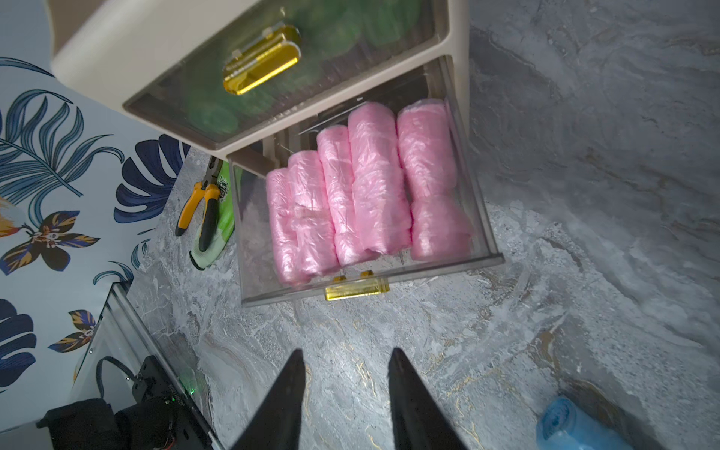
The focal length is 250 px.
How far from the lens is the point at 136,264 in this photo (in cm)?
56.3

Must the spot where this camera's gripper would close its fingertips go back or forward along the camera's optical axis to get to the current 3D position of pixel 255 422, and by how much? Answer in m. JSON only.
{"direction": "back", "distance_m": 0.033}

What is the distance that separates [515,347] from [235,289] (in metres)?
0.36

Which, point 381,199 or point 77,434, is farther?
point 77,434

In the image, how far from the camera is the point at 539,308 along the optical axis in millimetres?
229

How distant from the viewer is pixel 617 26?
0.24 metres

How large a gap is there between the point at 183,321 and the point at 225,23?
18.03 inches

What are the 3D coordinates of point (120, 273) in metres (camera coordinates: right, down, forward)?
(-0.491, 0.107, 0.541)

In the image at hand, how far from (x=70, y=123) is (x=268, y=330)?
44.7 cm

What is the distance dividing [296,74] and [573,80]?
27.9 centimetres

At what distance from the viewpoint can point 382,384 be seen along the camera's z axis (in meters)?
0.28

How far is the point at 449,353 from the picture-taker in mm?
254

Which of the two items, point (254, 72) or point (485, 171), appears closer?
point (254, 72)

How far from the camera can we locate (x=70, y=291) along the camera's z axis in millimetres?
482

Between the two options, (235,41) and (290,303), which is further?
(290,303)

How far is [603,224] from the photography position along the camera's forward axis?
220mm

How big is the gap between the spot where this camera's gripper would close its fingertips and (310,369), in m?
0.26

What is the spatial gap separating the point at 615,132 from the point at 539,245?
115mm

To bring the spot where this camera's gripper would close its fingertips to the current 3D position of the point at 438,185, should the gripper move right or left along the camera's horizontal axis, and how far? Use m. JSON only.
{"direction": "right", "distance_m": 0.057}

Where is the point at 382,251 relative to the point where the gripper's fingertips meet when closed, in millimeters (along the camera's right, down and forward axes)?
(22, -32, 71)

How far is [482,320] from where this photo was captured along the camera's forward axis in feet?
0.81

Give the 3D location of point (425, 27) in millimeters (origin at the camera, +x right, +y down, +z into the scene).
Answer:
(39, -91, 127)

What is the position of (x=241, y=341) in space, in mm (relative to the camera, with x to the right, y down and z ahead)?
(-157, 165, 369)

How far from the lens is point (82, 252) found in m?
0.48

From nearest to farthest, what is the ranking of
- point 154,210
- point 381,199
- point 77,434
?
point 381,199
point 77,434
point 154,210

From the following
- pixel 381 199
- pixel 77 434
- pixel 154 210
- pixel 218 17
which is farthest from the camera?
pixel 154 210

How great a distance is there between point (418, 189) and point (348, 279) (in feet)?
0.24
